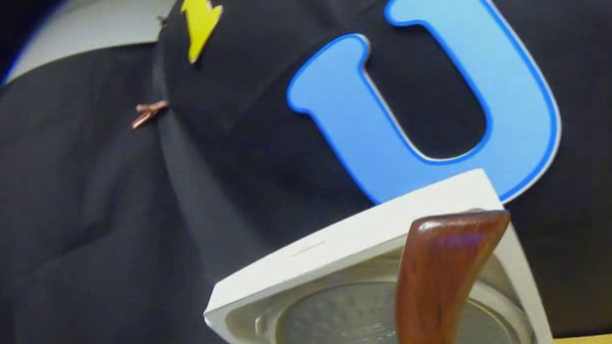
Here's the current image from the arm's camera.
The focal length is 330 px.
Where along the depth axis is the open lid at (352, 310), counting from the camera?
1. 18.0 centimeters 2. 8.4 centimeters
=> 1
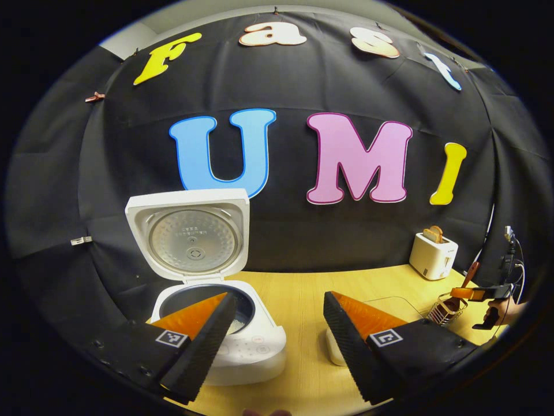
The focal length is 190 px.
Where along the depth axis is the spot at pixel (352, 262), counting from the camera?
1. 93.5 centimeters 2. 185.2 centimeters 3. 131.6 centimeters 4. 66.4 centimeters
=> 4
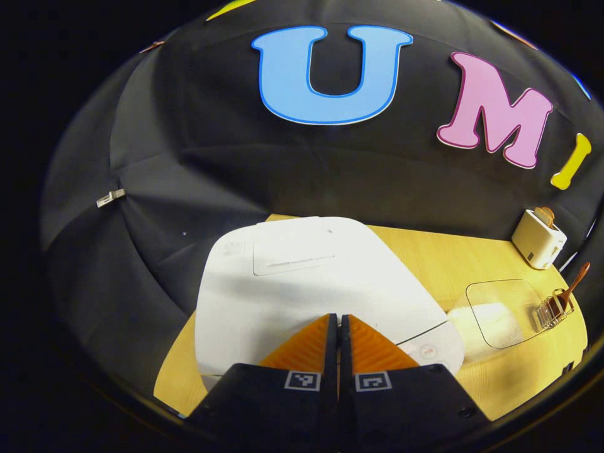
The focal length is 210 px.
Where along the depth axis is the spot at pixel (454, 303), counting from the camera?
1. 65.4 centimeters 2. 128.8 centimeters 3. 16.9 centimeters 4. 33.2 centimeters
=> 4
